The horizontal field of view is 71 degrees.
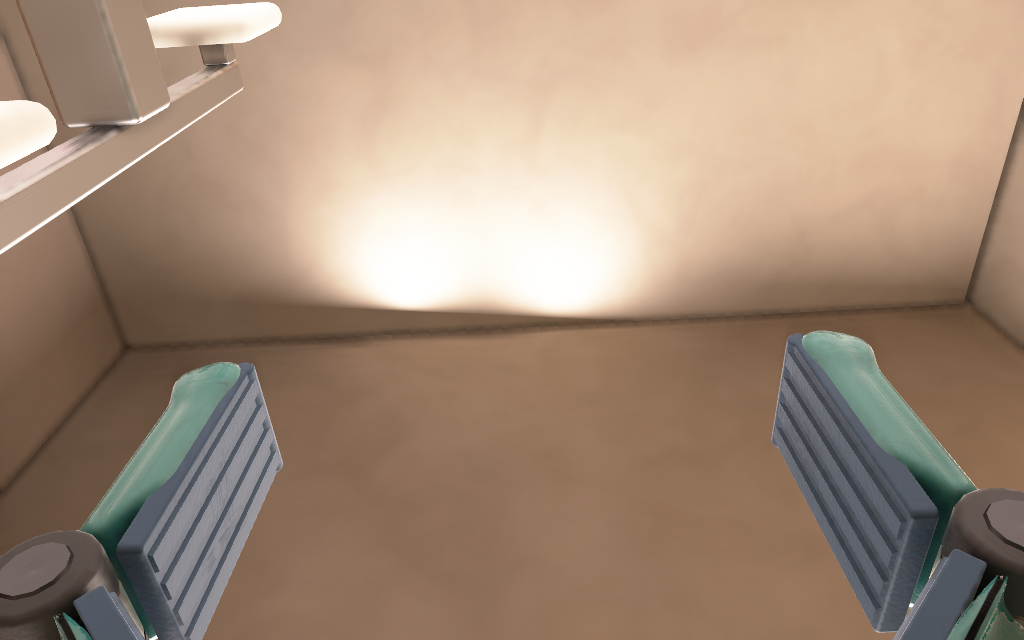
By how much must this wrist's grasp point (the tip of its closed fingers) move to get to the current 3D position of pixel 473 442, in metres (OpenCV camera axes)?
(-0.147, 0.448, 2.561)

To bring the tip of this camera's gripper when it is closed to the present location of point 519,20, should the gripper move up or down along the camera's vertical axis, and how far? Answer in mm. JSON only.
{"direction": "up", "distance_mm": 1158}

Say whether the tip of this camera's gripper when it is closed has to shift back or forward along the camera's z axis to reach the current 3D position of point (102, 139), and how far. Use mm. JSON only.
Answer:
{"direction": "forward", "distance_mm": 163}

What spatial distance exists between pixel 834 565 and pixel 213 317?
2.785 m

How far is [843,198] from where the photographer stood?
3084mm

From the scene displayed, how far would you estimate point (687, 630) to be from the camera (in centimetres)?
195.3

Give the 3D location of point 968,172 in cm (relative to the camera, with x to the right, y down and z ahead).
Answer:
(193.7, -62.6, 302.6)

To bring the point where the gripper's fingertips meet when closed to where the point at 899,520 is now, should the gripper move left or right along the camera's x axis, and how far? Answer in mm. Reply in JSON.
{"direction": "right", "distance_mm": 48}

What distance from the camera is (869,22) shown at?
2.728m

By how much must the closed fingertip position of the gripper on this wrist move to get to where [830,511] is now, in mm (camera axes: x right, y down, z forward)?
(49, 16, -21)

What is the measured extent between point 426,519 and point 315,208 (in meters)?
1.477

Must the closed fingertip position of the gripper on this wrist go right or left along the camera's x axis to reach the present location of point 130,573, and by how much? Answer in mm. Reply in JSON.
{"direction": "left", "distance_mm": 53}

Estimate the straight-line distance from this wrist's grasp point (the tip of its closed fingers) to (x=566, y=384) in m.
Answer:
2.868

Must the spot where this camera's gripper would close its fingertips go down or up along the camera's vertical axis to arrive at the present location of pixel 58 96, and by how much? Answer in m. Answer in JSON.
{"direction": "up", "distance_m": 0.110}

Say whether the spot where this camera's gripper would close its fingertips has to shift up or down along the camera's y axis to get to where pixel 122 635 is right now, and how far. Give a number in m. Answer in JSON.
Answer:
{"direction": "down", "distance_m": 0.021}

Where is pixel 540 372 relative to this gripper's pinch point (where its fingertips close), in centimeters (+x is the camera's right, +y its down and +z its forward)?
(12.1, 21.1, 293.5)

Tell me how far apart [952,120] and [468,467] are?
2401 mm

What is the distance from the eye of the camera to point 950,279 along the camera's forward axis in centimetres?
328.2

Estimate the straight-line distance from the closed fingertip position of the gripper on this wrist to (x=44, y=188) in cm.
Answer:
22.1

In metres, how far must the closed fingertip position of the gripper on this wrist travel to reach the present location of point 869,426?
0.059
